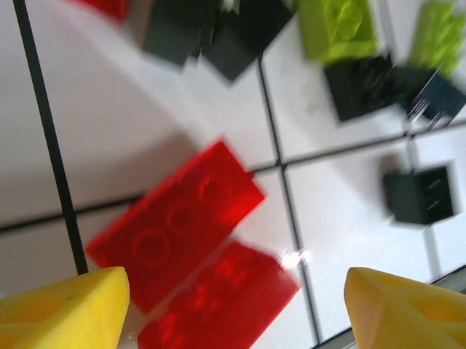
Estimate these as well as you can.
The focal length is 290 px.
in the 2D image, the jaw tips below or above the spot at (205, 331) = above
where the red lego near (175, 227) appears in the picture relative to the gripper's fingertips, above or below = above
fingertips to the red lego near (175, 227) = 3.1 cm
